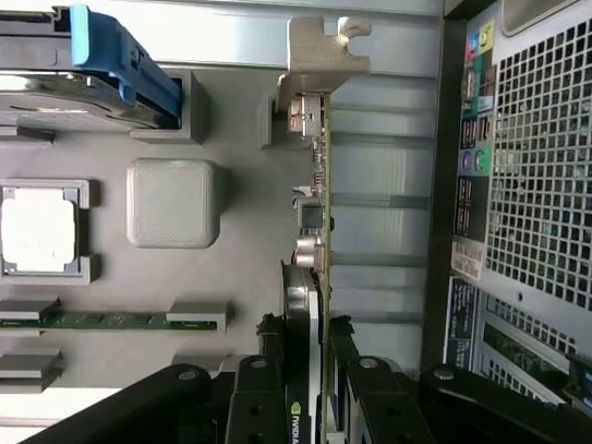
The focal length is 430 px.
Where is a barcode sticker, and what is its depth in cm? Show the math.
Location: (468, 258)
Edge pixels: (463, 273), (470, 245)
Size in pixels = √((470 − 463)² + (273 − 245)²) = 29 px
Actual size ≈ 1.7 cm
Distance from the camera = focal length × actual size ÷ size in pixels = 430 × 1.7 ÷ 29 = 25.2 cm
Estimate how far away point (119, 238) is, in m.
0.28
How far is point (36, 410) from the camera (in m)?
0.29
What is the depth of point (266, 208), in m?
0.28
